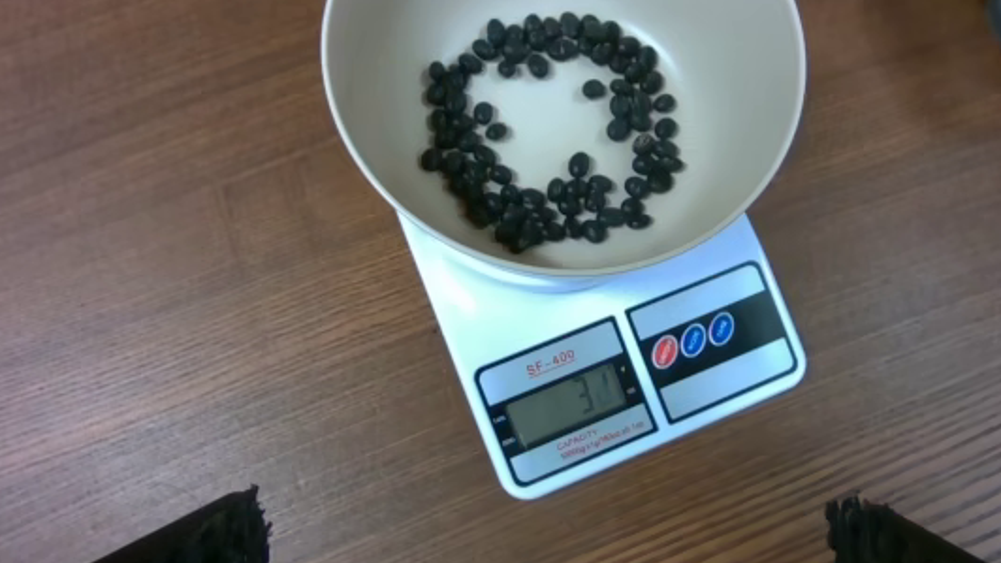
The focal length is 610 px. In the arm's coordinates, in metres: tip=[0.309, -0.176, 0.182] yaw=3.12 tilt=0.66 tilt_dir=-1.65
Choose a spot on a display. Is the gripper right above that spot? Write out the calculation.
Display: pixel (586, 398)
Where the gripper would land: (542, 472)
Error right in the picture ≈ 0.018 m
Error up in the picture ≈ 0.031 m
Picture right, in the arm's axes = (cos(yaw), sin(yaw)) = (cos(3.12), sin(3.12)) = (-1.000, 0.022)
Picture up, in the arm's axes = (-sin(yaw), cos(yaw)) = (-0.022, -1.000)
Move = error right × picture right + error up × picture up = 0.018 × (-1.000, 0.022) + 0.031 × (-0.022, -1.000) = (-0.019, -0.031) m
Target = tip + move = (0.309, -0.176) + (-0.019, -0.031) = (0.290, -0.207) m
Distance to move = √((-0.019)² + (-0.031)²) = 0.036 m
Lined up (within 0.02 m)? 0.036 ≥ 0.02, so no
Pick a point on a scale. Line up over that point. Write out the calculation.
Scale: pixel (606, 362)
Where the gripper would land: (542, 472)
Error right in the picture ≈ 0.028 m
Error up in the picture ≈ 0.048 m
Picture right, in the arm's axes = (cos(yaw), sin(yaw)) = (cos(3.12), sin(3.12)) = (-1.000, 0.022)
Picture up, in the arm's axes = (-sin(yaw), cos(yaw)) = (-0.022, -1.000)
Move = error right × picture right + error up × picture up = 0.028 × (-1.000, 0.022) + 0.048 × (-0.022, -1.000) = (-0.029, -0.047) m
Target = tip + move = (0.309, -0.176) + (-0.029, -0.047) = (0.280, -0.223) m
Distance to move = √((-0.029)² + (-0.047)²) = 0.055 m
Already lined up (within 0.02 m)? 0.055 ≥ 0.02, so no
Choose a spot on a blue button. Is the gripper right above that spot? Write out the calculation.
Blue button: pixel (723, 322)
Where the gripper would land: (542, 472)
Error right in the picture ≈ 0.082 m
Error up in the picture ≈ 0.067 m
Picture right, in the arm's axes = (cos(yaw), sin(yaw)) = (cos(3.12), sin(3.12)) = (-1.000, 0.022)
Picture up, in the arm's axes = (-sin(yaw), cos(yaw)) = (-0.022, -1.000)
Move = error right × picture right + error up × picture up = 0.082 × (-1.000, 0.022) + 0.067 × (-0.022, -1.000) = (-0.083, -0.065) m
Target = tip + move = (0.309, -0.176) + (-0.083, -0.065) = (0.226, -0.241) m
Distance to move = √((-0.083)² + (-0.065)²) = 0.105 m
Lined up (within 0.02 m)? 0.105 ≥ 0.02, so no
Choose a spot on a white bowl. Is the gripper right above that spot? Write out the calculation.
White bowl: pixel (405, 19)
Where the gripper would land: (542, 472)
Error right in the picture ≈ -0.059 m
Error up in the picture ≈ 0.178 m
Picture right, in the arm's axes = (cos(yaw), sin(yaw)) = (cos(3.12), sin(3.12)) = (-1.000, 0.022)
Picture up, in the arm's axes = (-sin(yaw), cos(yaw)) = (-0.022, -1.000)
Move = error right × picture right + error up × picture up = -0.059 × (-1.000, 0.022) + 0.178 × (-0.022, -1.000) = (0.055, -0.179) m
Target = tip + move = (0.309, -0.176) + (0.055, -0.179) = (0.364, -0.355) m
Distance to move = √(0.055² + (-0.179)²) = 0.187 m
Lined up (within 0.02 m)? 0.187 ≥ 0.02, so no
